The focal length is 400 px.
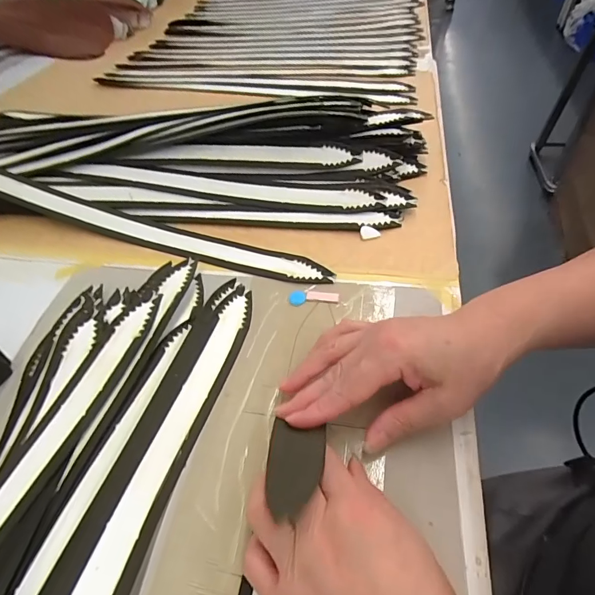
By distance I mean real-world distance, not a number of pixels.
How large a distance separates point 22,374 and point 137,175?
26.0 cm

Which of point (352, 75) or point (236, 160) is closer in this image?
point (236, 160)

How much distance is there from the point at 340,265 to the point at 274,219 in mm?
99

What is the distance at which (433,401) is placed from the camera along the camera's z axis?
25.8 centimetres

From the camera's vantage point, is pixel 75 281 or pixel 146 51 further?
pixel 146 51

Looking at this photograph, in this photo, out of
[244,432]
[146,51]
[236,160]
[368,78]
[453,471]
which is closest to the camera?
[453,471]

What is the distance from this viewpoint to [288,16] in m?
1.039

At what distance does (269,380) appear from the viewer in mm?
324

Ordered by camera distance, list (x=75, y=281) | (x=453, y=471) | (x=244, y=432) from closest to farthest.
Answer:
(x=453, y=471), (x=244, y=432), (x=75, y=281)

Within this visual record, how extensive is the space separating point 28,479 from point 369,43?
929 mm

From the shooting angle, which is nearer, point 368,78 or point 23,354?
point 23,354

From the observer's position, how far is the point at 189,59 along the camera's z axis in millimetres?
860

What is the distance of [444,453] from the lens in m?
0.275

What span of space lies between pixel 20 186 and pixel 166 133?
0.183 meters

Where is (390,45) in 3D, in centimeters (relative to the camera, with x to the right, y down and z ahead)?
(18.1, -49.1, 78.5)

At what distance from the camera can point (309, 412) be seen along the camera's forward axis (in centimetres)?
27.0

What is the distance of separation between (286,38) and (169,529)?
1024 mm

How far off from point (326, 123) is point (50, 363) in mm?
375

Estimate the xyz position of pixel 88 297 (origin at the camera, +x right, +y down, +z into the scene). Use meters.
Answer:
(-0.191, 0.000, 0.369)

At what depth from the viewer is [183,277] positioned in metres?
0.371

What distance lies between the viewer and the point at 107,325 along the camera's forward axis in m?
0.337

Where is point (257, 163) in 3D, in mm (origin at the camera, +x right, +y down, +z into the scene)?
(-47, -159, 479)

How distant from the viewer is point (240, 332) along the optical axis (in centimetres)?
35.3
